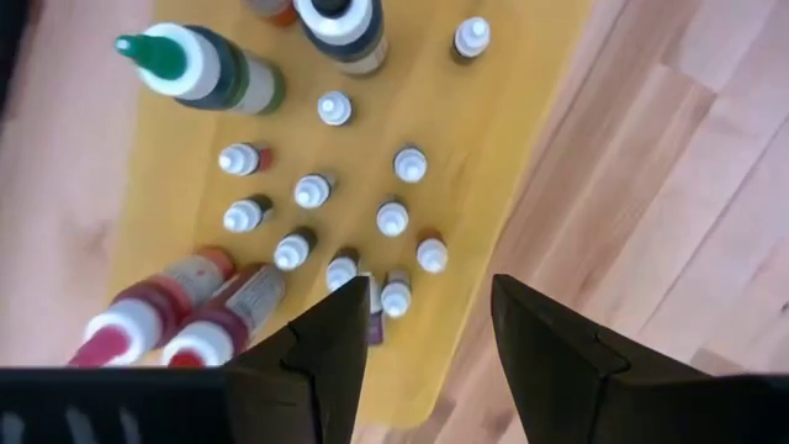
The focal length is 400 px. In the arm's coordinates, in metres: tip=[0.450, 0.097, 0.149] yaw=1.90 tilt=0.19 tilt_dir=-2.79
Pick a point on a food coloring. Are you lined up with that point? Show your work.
Food coloring: pixel (393, 218)
Going straight down, the gripper lands at: (415, 217)
Error right in the image ≈ -0.013 m
Error up in the image ≈ 0.005 m
Image right, in the arm's axes = (cos(yaw), sin(yaw)) = (cos(1.90), sin(1.90)) = (-0.323, 0.946)
Image up, in the arm's axes = (-sin(yaw), cos(yaw)) = (-0.946, -0.323)
Move = error right × image right + error up × image up = -0.013 × (-0.323, 0.946) + 0.005 × (-0.946, -0.323) = (-0.001, -0.014) m
Target = tip + move = (0.450, 0.097) + (-0.001, -0.014) = (0.449, 0.083) m
Length of the move = √((-0.001)² + (-0.014)²) = 0.014 m
Lined up (within 0.02 m)? 0.014 < 0.02, so yes
